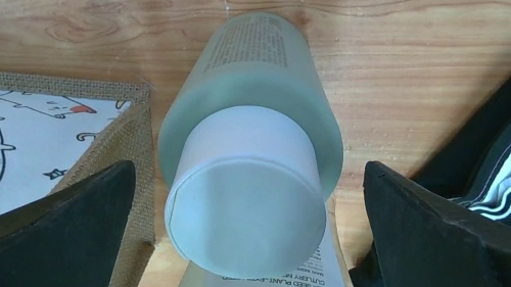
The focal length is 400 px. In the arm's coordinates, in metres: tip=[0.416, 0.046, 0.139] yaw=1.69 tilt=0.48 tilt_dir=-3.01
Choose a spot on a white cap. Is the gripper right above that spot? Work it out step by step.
White cap: at (245, 213)
Spot straight below the gripper: (247, 172)
Error right in the picture ≈ 0.002 m
Error up in the picture ≈ 0.009 m (measured in the arm's xy plane; from this camera angle, the point appears below the landing spot)
Picture right, in the arm's axes = (cos(yaw), sin(yaw)) = (cos(1.69), sin(1.69)) = (-0.119, 0.993)
Picture up, in the arm's axes = (-sin(yaw), cos(yaw)) = (-0.993, -0.119)
Move = error right × picture right + error up × picture up = 0.002 × (-0.119, 0.993) + 0.009 × (-0.993, -0.119) = (-0.009, 0.001) m
New position = tip + move = (0.416, 0.046) + (-0.009, 0.001) = (0.407, 0.047) m
Length of the move = √((-0.009)² + 0.001²) = 0.009 m
Lined up (within 0.02 m)? 0.009 < 0.02, so yes
